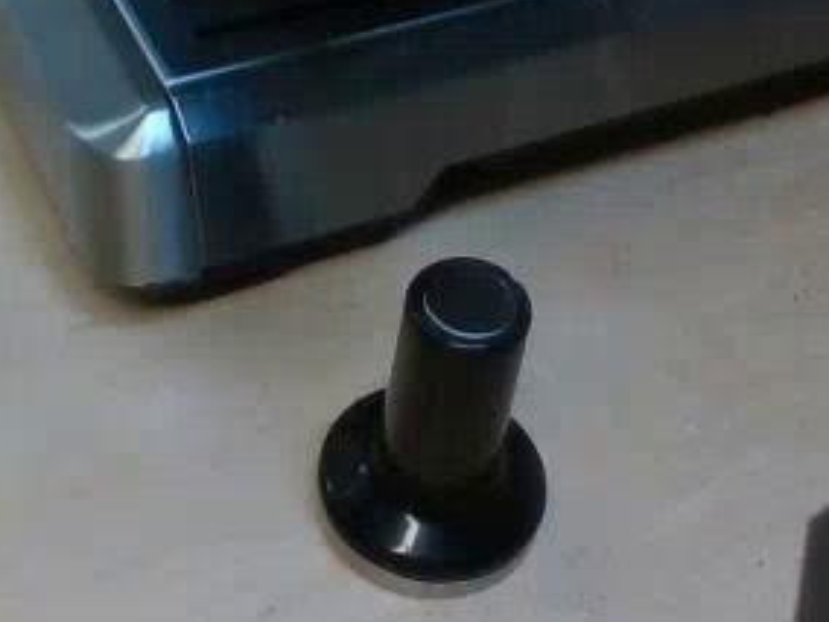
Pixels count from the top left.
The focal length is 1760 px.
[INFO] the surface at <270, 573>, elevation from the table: 0 centimeters.
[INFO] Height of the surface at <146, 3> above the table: 6 centimeters.
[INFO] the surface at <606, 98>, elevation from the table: 3 centimeters.
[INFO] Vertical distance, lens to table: 32 centimeters.
